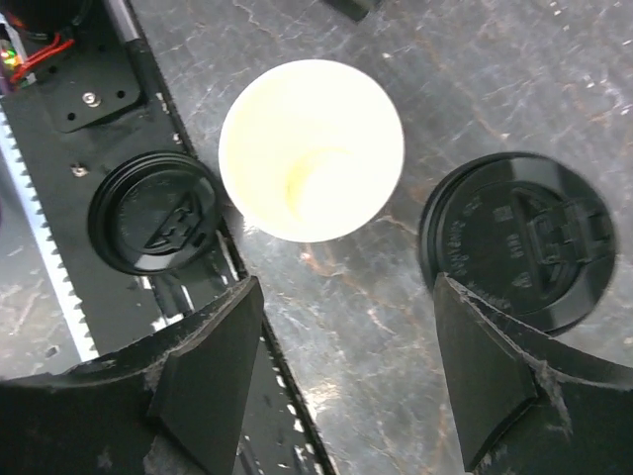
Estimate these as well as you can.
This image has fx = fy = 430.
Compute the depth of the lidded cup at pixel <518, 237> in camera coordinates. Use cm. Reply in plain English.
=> 18.4cm or so.
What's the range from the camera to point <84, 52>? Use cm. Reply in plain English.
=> Approximately 33.6cm.
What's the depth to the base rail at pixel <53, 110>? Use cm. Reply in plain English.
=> About 33.5cm from the camera.
